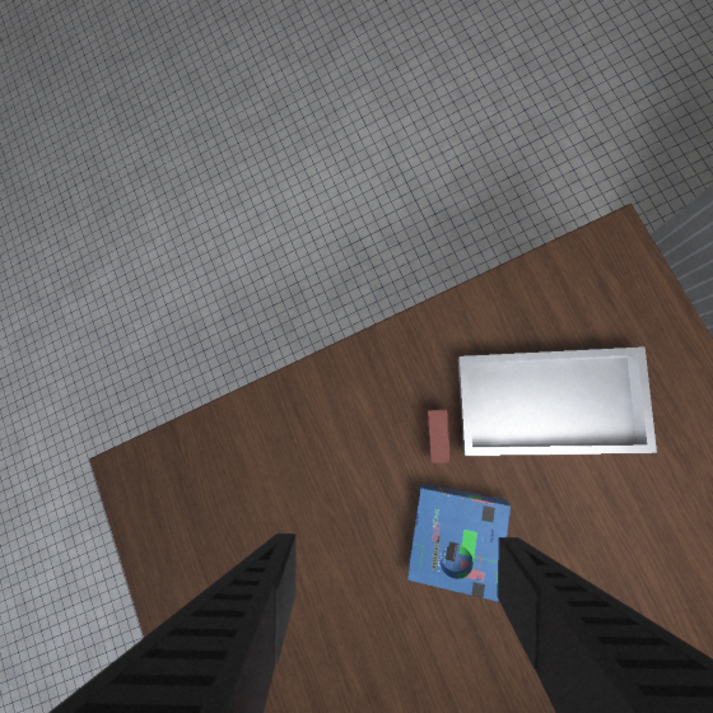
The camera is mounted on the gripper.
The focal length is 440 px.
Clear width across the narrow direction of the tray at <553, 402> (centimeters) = 8.6
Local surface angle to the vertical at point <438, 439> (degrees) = 90
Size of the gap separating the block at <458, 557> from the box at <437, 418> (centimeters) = 2.7
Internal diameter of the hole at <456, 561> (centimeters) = 3.3
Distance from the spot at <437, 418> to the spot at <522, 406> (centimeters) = 9.4
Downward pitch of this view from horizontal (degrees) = 78
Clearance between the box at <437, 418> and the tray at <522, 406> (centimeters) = 1.5
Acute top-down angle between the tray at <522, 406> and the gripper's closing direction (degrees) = 3
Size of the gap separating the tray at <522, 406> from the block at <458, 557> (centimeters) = 4.0
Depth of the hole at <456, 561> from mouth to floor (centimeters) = 2.0
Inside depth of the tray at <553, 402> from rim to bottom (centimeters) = 2.3
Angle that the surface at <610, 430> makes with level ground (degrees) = 0
